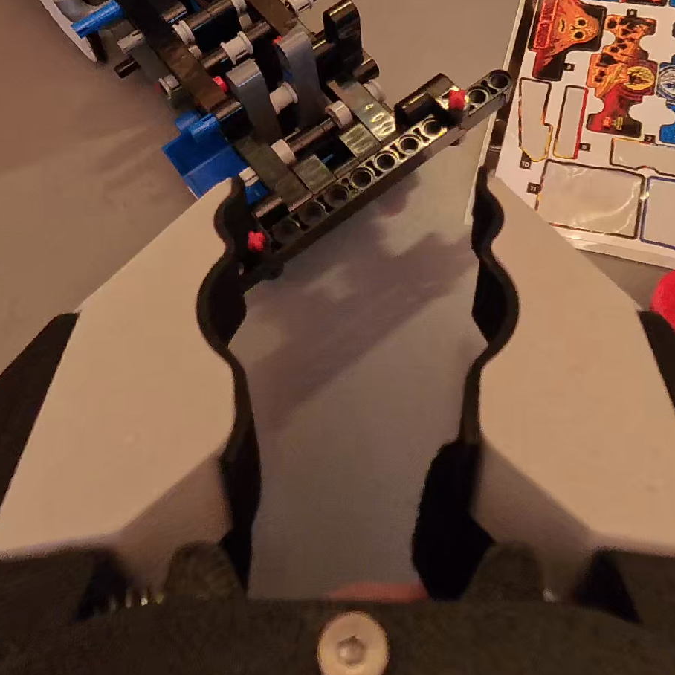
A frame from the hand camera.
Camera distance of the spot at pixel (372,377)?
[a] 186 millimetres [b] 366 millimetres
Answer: a
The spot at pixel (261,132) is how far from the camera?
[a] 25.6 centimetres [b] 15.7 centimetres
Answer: b
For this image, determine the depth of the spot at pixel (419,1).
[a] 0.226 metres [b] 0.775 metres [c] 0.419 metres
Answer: a
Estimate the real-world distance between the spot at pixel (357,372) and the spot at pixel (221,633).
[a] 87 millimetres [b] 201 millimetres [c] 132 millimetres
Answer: c
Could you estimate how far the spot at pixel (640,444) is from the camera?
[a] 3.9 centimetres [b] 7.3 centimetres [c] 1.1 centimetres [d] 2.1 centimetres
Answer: b
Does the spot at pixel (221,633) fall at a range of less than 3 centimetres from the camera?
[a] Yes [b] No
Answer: b
